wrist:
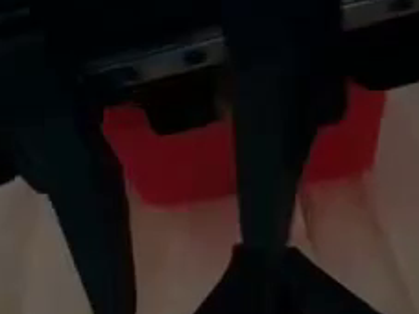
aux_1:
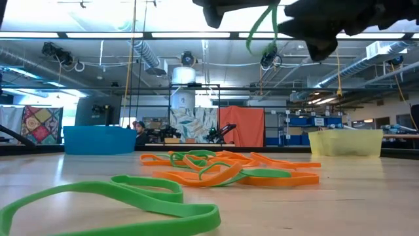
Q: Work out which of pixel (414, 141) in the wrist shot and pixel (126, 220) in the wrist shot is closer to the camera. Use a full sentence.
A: Of pixel (414, 141) in the wrist shot and pixel (126, 220) in the wrist shot, the shallower in depth is pixel (126, 220) in the wrist shot.
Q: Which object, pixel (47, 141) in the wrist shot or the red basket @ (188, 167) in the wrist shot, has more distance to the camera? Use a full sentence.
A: For pixel (47, 141) in the wrist shot versus the red basket @ (188, 167) in the wrist shot, the deeper object is the red basket @ (188, 167) in the wrist shot.
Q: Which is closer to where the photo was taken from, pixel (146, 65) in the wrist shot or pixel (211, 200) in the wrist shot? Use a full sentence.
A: Between pixel (146, 65) in the wrist shot and pixel (211, 200) in the wrist shot, the lens is nearest to pixel (146, 65) in the wrist shot.
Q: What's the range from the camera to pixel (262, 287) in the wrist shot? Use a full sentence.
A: Pixel (262, 287) in the wrist shot appears at a camera distance of 87 mm.
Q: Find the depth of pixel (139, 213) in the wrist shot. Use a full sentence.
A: In camera coordinates, pixel (139, 213) in the wrist shot has a depth of 421 mm.
